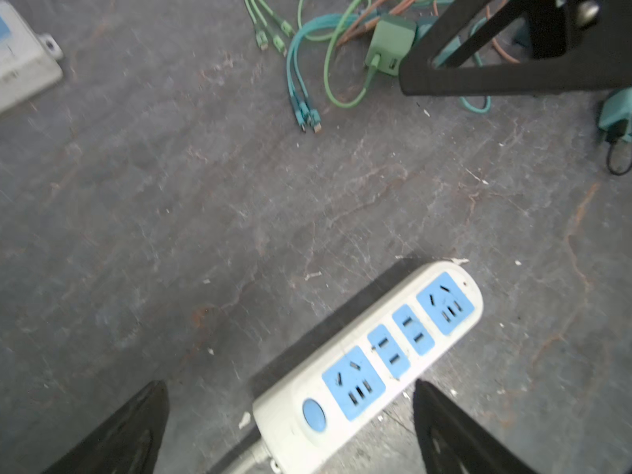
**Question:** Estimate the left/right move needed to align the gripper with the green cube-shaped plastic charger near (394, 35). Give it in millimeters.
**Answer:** 112 millimeters right, roughly.

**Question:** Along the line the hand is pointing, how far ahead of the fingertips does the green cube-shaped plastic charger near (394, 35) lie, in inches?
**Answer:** That'd be 10.7 inches.

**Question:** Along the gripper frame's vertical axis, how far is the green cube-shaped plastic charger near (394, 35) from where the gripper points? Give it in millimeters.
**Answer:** It's 143 millimeters up.

